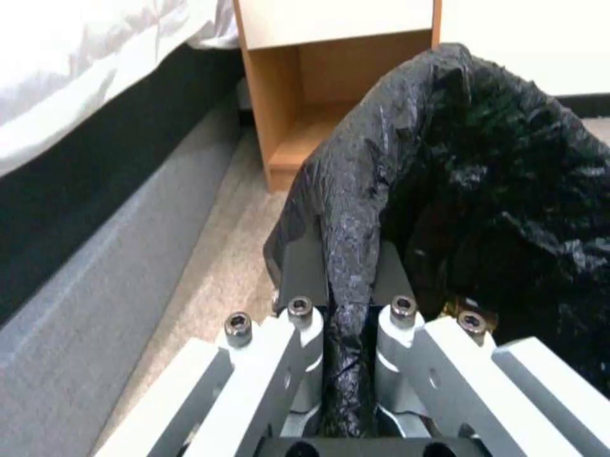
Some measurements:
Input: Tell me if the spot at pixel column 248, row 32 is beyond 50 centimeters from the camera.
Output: Yes
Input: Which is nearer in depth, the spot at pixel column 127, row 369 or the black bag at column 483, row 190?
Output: The black bag at column 483, row 190 is the nearer one.
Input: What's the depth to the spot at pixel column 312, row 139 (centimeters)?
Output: Maybe 82.6 centimeters.
